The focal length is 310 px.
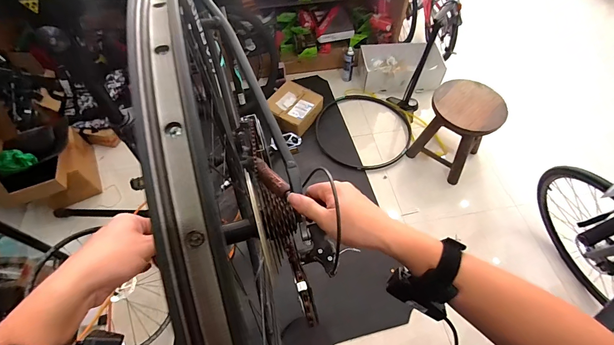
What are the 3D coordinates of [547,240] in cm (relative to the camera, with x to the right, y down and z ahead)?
(123.6, 34.8, 161.4)

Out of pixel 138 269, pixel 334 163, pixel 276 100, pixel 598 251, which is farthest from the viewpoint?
pixel 276 100

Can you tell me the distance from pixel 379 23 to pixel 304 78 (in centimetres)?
63.6

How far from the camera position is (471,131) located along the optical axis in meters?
1.473

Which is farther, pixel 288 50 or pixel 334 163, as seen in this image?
pixel 288 50

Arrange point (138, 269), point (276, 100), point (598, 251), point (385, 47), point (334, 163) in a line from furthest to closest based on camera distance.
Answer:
point (385, 47), point (276, 100), point (334, 163), point (598, 251), point (138, 269)

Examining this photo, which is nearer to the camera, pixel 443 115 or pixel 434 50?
pixel 443 115

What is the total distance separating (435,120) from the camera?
1661mm

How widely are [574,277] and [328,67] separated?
6.009ft

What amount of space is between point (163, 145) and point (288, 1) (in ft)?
7.286

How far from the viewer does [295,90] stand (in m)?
1.994

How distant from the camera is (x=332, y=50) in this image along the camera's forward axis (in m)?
2.187

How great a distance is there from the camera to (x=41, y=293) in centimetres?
26.4

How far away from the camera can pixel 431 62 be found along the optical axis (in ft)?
7.342

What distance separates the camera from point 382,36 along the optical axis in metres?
2.220

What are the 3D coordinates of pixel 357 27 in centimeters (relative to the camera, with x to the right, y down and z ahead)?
(36.6, -104.8, 227.2)

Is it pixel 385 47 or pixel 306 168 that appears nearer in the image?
pixel 306 168

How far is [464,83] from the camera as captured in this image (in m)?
1.599

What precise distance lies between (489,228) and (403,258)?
5.385ft

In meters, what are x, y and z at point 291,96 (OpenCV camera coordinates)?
(-0.094, -0.460, 1.894)

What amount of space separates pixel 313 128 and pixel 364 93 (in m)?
0.486

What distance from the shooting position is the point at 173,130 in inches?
6.04

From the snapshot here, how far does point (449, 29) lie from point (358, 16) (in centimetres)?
62.1
